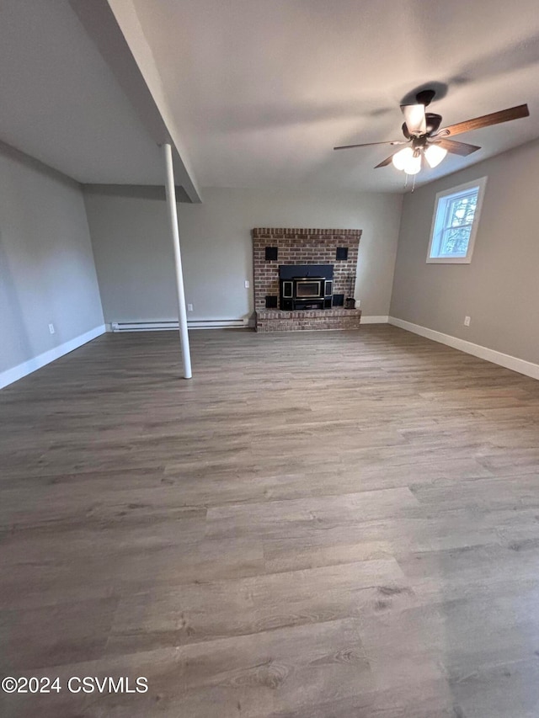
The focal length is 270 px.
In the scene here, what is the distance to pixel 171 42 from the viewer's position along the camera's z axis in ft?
5.64

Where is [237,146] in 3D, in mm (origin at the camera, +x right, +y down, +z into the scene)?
(-375, -2463, 3178)

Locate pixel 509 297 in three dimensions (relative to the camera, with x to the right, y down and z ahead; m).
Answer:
(2.95, -0.76, 3.38)

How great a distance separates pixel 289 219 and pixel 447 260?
2.80 m

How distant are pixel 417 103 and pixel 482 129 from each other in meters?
1.10

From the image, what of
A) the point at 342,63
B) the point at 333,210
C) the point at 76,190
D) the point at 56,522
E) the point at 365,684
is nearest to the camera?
the point at 365,684

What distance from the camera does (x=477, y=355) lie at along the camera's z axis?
3783 millimetres

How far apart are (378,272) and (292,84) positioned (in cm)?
411

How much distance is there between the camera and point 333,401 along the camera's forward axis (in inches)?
102

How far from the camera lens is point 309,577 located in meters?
1.12

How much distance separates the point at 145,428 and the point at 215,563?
4.24ft

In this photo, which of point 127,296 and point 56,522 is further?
point 127,296

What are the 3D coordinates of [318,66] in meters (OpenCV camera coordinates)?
(0.35, -2.05, 1.93)

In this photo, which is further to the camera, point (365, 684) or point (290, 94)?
point (290, 94)

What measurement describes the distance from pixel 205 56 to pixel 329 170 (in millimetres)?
2585

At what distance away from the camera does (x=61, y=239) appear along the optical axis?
13.3 feet

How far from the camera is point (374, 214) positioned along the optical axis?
5355 mm

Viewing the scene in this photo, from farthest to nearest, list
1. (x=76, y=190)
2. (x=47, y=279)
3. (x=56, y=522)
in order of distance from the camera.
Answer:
(x=76, y=190)
(x=47, y=279)
(x=56, y=522)

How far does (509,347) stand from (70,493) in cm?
454

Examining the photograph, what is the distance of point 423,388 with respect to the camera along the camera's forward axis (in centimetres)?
282

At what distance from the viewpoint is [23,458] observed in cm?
184

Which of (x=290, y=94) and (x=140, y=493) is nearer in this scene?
(x=140, y=493)

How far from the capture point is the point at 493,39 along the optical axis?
172cm
